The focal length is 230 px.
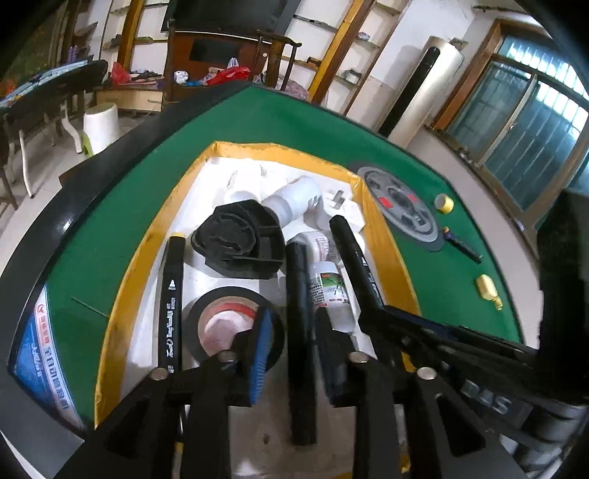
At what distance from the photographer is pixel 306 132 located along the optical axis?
409 millimetres

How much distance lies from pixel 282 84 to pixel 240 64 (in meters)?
0.674

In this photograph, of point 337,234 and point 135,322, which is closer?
point 135,322

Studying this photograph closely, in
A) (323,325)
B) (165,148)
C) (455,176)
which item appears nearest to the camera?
(323,325)

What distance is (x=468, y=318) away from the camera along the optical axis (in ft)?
0.825

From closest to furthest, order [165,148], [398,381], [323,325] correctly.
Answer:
1. [398,381]
2. [323,325]
3. [165,148]

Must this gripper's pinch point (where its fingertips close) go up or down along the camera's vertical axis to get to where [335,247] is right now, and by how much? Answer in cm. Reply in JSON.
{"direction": "up", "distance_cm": 4.0}

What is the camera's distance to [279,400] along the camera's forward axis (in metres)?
0.119

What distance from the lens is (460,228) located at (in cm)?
45.5

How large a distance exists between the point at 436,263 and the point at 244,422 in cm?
32.7

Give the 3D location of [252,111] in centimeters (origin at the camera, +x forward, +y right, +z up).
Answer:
(39.2, -7.8, 29.2)

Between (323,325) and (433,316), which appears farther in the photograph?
(433,316)

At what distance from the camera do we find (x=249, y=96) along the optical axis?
456mm

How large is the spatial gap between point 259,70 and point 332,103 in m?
0.787

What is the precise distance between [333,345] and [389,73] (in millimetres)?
2500

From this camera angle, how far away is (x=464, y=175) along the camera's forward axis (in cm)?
122.1

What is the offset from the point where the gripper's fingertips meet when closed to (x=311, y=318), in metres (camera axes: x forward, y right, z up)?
(0.006, 0.013, -0.005)

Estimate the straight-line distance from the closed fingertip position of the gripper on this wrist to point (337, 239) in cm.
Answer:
6.6

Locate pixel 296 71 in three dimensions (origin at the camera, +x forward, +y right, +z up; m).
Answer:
(1.620, 0.052, 1.725)

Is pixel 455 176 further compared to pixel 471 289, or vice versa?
pixel 455 176

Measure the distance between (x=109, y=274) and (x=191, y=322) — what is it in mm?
81

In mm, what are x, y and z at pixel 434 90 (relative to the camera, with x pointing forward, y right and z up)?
(1242, 1218, 1394)

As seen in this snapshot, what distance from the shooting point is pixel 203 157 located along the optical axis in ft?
0.640

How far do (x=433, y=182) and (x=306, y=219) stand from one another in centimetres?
60.9

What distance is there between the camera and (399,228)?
30.7cm

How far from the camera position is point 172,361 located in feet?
0.330

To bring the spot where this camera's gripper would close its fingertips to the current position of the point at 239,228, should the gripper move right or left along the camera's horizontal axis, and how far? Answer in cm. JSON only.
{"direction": "left", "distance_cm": 3.6}
